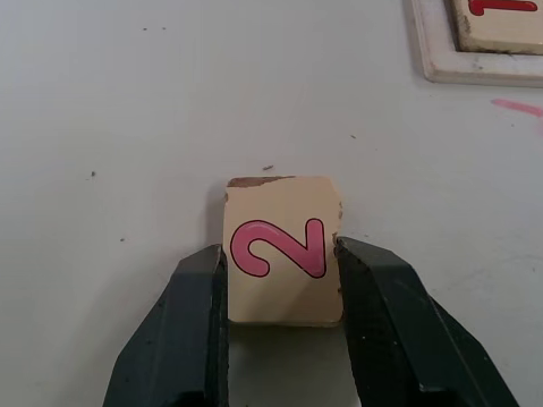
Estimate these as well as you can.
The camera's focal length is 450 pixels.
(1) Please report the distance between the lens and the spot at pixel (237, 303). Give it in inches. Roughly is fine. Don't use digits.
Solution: four inches
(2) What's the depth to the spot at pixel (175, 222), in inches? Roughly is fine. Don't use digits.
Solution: four inches
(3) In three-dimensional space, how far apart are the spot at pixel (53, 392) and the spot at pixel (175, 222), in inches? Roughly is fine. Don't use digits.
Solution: two inches
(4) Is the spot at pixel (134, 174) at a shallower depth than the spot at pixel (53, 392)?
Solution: no
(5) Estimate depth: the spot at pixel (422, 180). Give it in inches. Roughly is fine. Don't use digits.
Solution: five inches
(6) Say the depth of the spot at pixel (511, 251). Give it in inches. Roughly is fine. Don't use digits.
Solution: four inches
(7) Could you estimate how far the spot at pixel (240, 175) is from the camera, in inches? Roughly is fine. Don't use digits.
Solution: five inches
